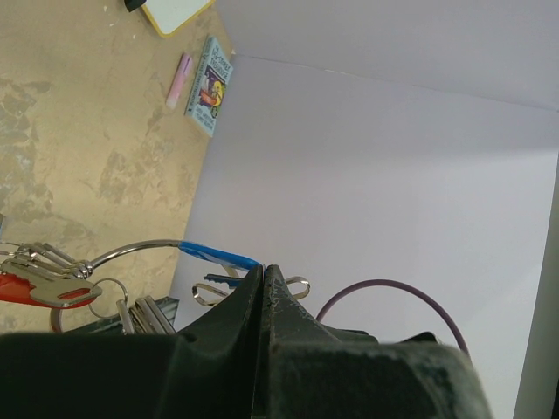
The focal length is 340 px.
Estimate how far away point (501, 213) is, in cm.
88.4
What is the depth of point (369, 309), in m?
0.903
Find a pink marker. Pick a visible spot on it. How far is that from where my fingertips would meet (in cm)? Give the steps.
Where the fingertips would meet: pixel (265, 269), depth ≈ 14.8 cm
Pink marker: pixel (185, 65), depth ≈ 68.1 cm
Forward = object depth - fingertip depth = 68.1 - 14.8 = 53.3 cm
Right of the fingertips ≈ -19.0 cm
Down from the fingertips ≈ -32.1 cm
Total distance = √(forward² + right² + down²) = √(53.3² + (-19.0)² + (-32.1)²) = 65.1 cm
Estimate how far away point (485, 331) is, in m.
0.865
